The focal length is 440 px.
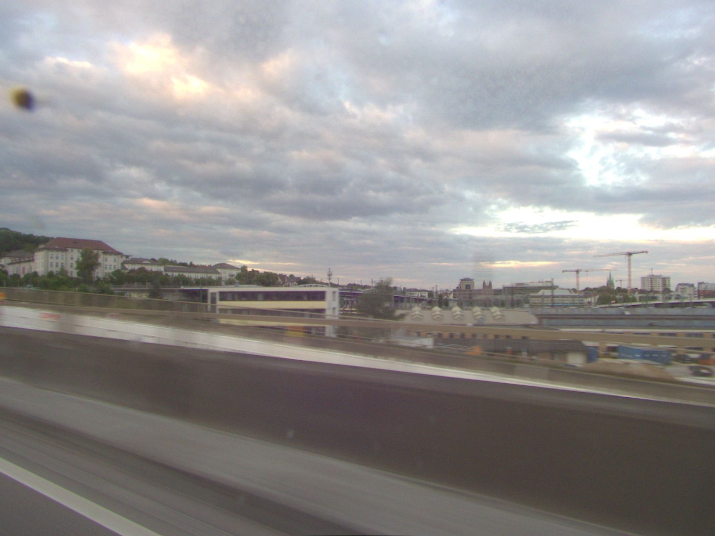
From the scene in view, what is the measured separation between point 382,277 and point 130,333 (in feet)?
172

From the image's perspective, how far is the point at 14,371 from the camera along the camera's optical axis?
19.5 ft

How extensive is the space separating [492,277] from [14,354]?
12.5m

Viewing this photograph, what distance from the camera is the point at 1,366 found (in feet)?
20.4

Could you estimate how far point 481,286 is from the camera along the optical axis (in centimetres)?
1460

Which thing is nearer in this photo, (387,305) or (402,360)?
(402,360)

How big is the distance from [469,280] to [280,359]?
6.65 meters

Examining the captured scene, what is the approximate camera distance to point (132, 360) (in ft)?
15.3

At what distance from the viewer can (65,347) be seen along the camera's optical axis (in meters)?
5.48

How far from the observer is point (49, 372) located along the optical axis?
5.50 meters

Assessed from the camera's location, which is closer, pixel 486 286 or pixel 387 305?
pixel 486 286

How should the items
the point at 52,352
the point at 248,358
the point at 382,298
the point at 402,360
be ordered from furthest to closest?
the point at 382,298 → the point at 402,360 → the point at 248,358 → the point at 52,352

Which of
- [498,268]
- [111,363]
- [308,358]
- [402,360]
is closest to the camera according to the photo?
[111,363]

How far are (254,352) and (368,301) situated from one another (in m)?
51.6

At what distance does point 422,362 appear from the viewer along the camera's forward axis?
15.3 metres

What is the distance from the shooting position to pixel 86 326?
17.6m

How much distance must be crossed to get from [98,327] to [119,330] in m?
1.38

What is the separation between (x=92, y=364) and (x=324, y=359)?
7.31m

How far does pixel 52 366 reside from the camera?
18.0ft

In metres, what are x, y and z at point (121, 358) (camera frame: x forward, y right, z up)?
(4.81, -2.60, -0.96)

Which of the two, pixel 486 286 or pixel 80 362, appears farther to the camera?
pixel 486 286

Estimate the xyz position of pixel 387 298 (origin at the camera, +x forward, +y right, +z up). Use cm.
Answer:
(6573, 466, -441)

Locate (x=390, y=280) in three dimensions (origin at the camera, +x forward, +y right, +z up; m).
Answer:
(66.89, 5.14, -1.82)
